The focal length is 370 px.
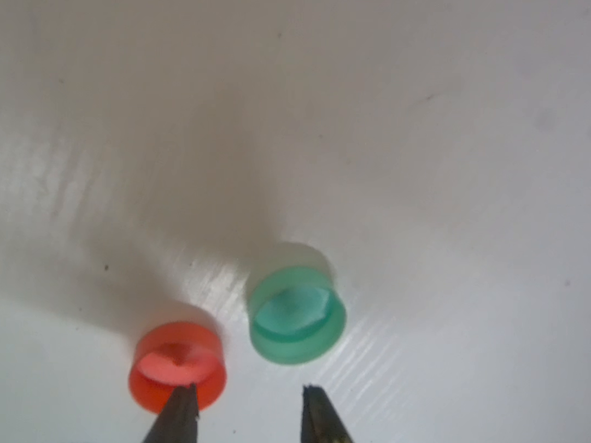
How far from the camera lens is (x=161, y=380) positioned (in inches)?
4.00

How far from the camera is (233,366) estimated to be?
0.112 meters

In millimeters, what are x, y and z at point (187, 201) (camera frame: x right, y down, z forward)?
(-26, -4, 84)

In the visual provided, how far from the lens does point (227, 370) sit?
113 millimetres

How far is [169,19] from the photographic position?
0.066 m

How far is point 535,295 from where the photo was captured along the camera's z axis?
0.130 m

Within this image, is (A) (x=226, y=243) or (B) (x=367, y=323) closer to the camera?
(A) (x=226, y=243)

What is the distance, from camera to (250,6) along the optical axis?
6.9cm

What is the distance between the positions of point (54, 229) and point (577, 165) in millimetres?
135

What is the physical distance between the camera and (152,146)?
0.250 feet

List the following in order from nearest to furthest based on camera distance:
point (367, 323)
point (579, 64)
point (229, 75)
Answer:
point (229, 75) → point (579, 64) → point (367, 323)

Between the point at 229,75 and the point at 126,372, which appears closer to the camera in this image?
the point at 229,75

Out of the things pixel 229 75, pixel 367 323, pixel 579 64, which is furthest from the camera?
pixel 367 323

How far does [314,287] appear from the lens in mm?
102

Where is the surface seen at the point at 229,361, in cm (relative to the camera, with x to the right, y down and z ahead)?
(-2.0, 3.9, 11.1)

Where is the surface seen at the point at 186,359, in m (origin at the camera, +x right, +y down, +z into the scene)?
(-0.031, 0.035, 0.100)

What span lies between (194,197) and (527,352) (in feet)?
0.421

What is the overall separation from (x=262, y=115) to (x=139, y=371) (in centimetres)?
7.3

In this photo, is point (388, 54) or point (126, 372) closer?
point (388, 54)

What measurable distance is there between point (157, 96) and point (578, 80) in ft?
0.326

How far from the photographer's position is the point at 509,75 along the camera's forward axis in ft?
0.298

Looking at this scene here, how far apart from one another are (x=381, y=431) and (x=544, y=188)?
0.315ft

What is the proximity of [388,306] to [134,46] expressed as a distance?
0.095m
